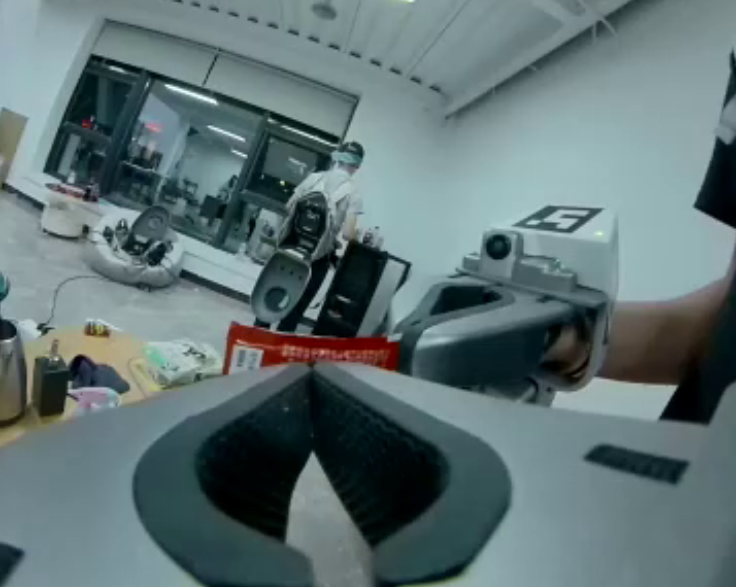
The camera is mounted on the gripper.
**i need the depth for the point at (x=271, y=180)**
3.17 m

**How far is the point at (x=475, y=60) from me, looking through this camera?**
2.23 m

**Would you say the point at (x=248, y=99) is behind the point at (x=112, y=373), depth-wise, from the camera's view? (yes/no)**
Yes

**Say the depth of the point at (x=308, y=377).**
0.11 m

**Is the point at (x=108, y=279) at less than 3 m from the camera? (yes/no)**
Yes

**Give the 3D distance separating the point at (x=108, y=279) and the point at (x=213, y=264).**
1.11 m

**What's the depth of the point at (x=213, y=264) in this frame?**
3.01 m

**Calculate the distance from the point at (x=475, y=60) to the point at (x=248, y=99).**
2.36 m

